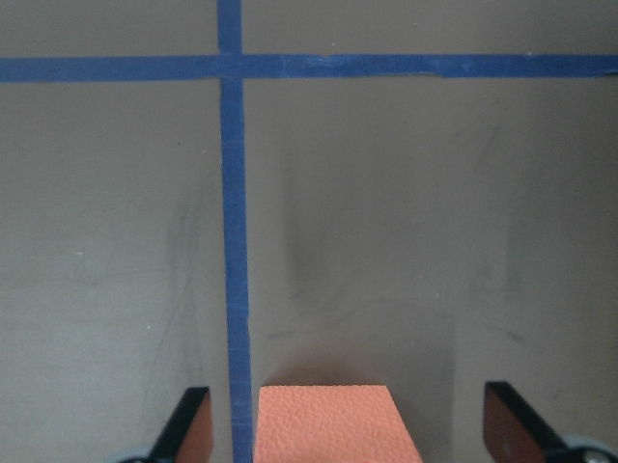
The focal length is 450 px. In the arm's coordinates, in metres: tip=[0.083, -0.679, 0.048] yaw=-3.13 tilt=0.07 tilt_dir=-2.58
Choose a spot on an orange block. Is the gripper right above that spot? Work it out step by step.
Orange block: pixel (307, 423)
Spot straight below the gripper: (331, 352)
Offset right in the picture ≈ -0.013 m
Offset up in the picture ≈ -0.018 m
Picture right, in the arm's axes = (cos(yaw), sin(yaw)) = (cos(-3.13), sin(-3.13)) = (-1.000, -0.012)
Picture up, in the arm's axes = (-sin(yaw), cos(yaw)) = (0.012, -1.000)
Move = offset right × picture right + offset up × picture up = -0.013 × (-1.000, -0.012) + (-0.018) × (0.012, -1.000) = (0.013, 0.018) m
Target = tip + move = (0.083, -0.679) + (0.013, 0.018) = (0.096, -0.661) m
Distance to move = √(0.013² + 0.018²) = 0.022 m
Lined up (within 0.02 m)? 0.022 ≥ 0.02, so no
